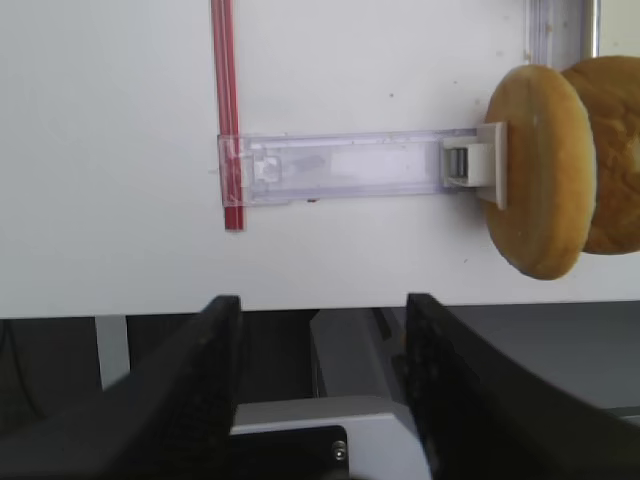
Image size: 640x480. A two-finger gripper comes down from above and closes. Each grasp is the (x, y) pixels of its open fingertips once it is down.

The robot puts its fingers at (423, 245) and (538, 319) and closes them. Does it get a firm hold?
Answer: No

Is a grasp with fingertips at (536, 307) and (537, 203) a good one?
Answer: No

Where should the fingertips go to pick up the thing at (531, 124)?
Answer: [[471, 126], [601, 215]]

